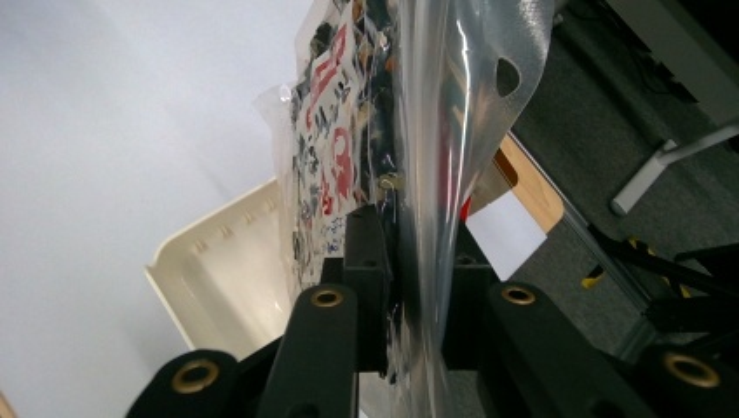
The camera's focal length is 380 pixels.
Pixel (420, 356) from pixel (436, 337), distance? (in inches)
roughly 0.3 in
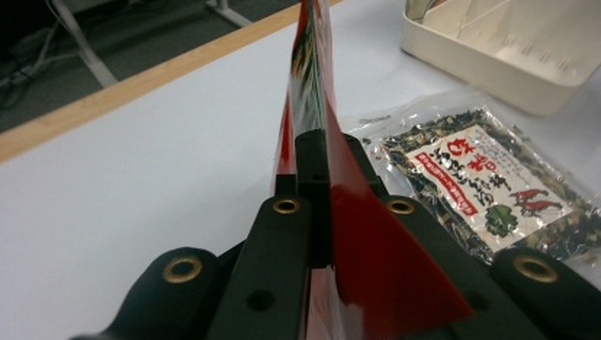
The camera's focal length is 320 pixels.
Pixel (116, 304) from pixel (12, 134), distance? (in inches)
roughly 11.2 in
